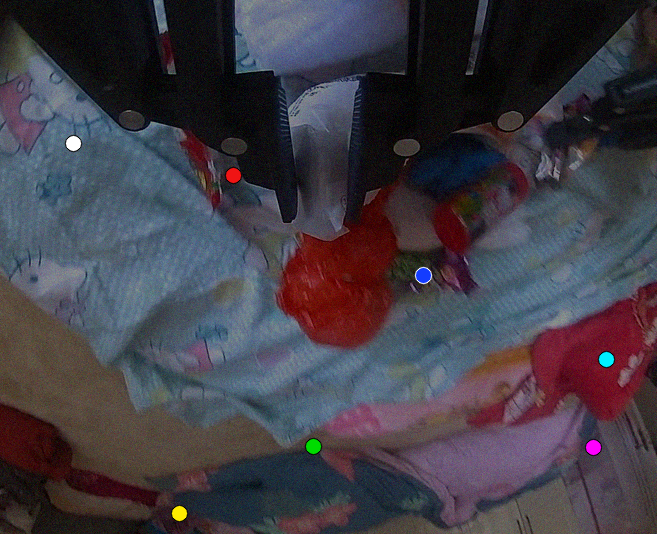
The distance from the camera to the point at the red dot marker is 0.195 m.
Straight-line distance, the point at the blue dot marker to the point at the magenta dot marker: 3.784 m.
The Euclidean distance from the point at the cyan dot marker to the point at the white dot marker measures 0.721 m.
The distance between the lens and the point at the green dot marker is 0.691 m.
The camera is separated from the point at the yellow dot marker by 0.793 m.
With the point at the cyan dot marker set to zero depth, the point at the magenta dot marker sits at 1.857 m.
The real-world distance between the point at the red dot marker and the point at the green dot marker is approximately 0.679 m.
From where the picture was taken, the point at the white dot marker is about 0.139 m away.
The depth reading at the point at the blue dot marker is 0.249 m.
